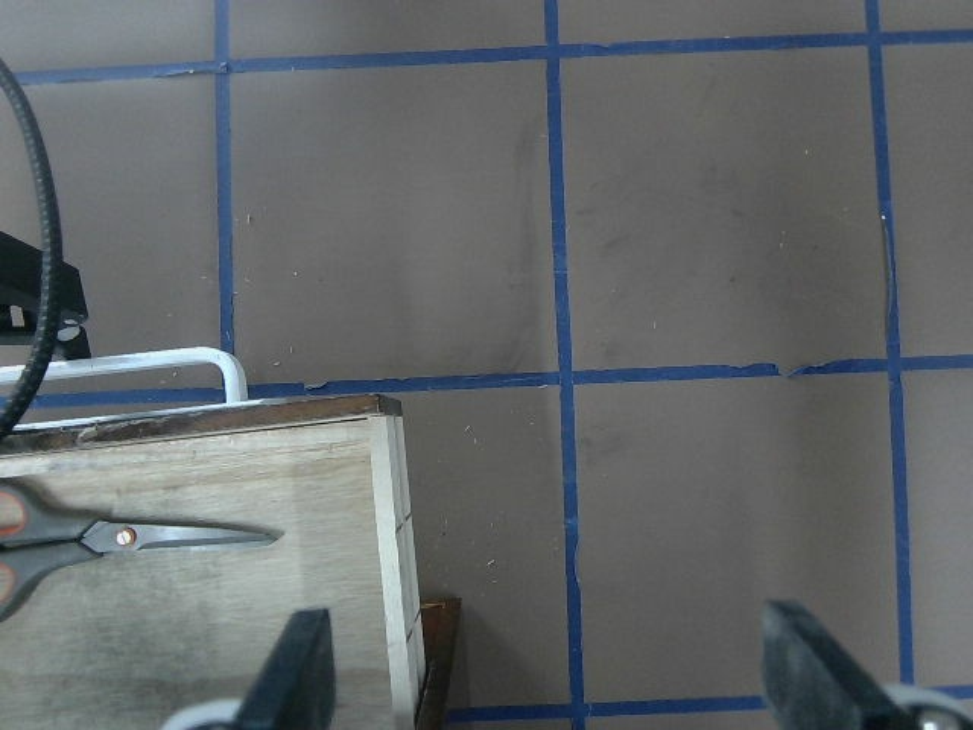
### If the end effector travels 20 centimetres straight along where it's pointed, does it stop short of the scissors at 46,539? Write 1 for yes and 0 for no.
0

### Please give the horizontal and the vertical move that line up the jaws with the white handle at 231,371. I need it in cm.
16.8 left / 2.8 up

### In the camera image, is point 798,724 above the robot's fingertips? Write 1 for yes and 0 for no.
0

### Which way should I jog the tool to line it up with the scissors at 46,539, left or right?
left

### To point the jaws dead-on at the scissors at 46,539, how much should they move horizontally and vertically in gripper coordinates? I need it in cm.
21.4 left / 3.6 down

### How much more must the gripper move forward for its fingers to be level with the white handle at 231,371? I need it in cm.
26.2

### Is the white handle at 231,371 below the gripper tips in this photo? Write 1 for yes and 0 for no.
0

